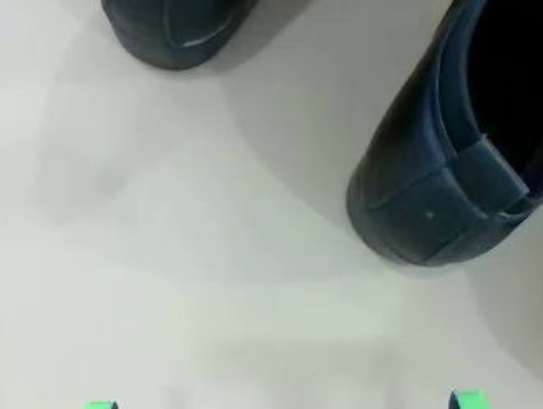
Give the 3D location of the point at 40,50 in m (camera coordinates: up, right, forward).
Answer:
(0.074, -0.110, 0.268)

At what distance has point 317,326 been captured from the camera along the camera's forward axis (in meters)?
0.260

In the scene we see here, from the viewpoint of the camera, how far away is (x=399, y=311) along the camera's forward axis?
0.267m

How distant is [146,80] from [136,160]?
39 millimetres

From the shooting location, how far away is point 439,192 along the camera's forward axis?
0.198m

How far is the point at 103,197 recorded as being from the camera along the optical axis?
25.8cm

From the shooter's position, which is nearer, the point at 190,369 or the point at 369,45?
the point at 190,369

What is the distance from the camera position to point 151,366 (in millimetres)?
246

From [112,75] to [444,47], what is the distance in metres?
0.150

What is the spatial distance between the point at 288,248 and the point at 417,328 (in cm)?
7.0

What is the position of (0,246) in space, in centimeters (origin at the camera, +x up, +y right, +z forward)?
(-1.8, -12.0, 24.7)

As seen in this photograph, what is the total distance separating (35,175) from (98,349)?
0.271ft

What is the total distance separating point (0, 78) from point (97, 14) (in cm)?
5.6

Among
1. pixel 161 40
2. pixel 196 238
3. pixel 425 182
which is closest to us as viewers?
pixel 425 182

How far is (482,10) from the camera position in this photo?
211mm

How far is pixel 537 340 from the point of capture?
0.274 metres

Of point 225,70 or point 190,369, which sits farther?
point 225,70

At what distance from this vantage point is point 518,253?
0.924ft

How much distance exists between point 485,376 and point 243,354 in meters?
0.117

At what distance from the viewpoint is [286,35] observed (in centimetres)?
28.6

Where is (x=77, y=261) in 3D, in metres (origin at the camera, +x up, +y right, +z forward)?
(-0.024, -0.084, 0.251)

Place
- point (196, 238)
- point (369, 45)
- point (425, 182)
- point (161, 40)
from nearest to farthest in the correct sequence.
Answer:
point (425, 182) < point (161, 40) < point (196, 238) < point (369, 45)
